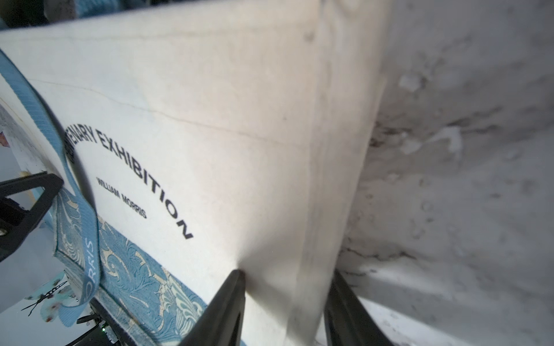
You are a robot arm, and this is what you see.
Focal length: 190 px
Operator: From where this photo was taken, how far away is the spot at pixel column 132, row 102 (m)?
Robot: 0.083 m
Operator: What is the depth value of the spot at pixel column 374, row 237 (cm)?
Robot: 8.1 cm
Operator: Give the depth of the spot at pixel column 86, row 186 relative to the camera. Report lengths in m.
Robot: 0.168 m
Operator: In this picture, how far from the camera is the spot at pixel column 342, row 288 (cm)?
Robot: 7.8 cm
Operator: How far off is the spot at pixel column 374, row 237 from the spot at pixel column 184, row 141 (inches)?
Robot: 3.4 in
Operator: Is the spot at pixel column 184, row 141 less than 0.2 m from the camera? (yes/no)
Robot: yes
